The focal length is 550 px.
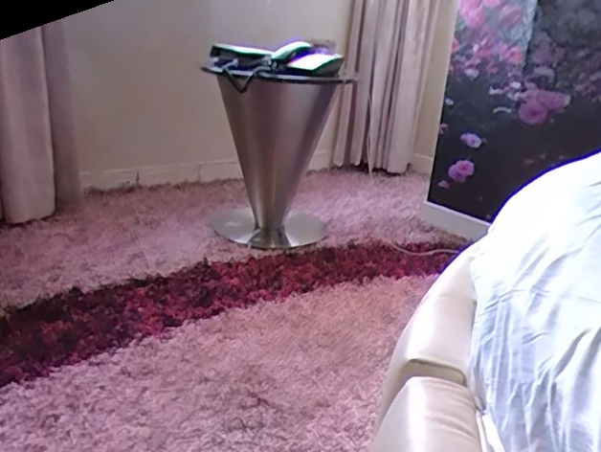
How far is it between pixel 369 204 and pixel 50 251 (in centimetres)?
119.9

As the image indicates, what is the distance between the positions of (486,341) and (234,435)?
0.57 meters

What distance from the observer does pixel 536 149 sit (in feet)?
5.90

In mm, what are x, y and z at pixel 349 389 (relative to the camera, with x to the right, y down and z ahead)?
(97, 322, 1093)

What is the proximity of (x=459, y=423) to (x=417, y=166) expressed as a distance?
2.44 meters

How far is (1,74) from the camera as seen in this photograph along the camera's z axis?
1.56m

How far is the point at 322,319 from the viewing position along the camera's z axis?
133.5 cm

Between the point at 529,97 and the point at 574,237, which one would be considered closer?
the point at 574,237

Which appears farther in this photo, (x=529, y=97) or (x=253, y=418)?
(x=529, y=97)

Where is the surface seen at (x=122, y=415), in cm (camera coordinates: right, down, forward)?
(-31.1, 33.0, 96.7)

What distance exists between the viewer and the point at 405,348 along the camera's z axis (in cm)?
63.3

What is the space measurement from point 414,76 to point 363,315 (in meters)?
1.71

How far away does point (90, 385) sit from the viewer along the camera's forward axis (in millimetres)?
1033

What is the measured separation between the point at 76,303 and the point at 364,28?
200.3 centimetres

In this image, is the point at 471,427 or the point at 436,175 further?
the point at 436,175

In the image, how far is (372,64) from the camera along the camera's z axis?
2.75 meters

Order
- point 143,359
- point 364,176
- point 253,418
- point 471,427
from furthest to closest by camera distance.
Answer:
1. point 364,176
2. point 143,359
3. point 253,418
4. point 471,427

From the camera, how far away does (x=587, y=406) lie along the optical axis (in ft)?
1.07

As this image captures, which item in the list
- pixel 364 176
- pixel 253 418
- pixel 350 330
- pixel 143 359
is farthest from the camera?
pixel 364 176

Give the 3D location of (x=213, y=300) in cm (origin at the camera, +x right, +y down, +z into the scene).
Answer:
(-21.6, 18.5, 138.5)

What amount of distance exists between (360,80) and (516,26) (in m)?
1.08

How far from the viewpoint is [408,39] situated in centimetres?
265.2

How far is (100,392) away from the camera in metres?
1.02
